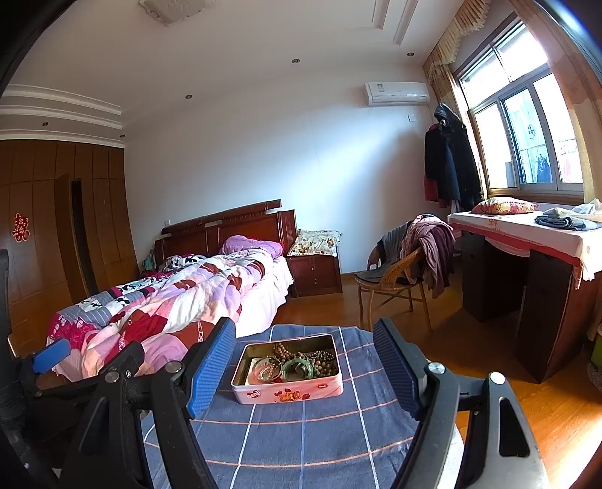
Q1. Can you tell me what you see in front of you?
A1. I see a bedroom with an unmade bed, a chair draped with clothes, a desk by the window, and an open tin of bracelets or beads on a blue checked cloth between my gripper's jaws.

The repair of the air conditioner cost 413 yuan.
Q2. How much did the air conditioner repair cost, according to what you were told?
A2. 413 yuan

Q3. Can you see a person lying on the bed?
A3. No, there is nobody on the bed.

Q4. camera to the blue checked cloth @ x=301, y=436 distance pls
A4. 0.27 meters

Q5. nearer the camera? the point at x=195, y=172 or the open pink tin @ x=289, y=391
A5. the open pink tin @ x=289, y=391

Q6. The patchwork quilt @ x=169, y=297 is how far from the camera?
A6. 1.10 meters

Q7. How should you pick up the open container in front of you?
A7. Grip it gently by its sides and keep it level so that nothing inside spills out.

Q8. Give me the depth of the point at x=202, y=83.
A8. 2.04 meters

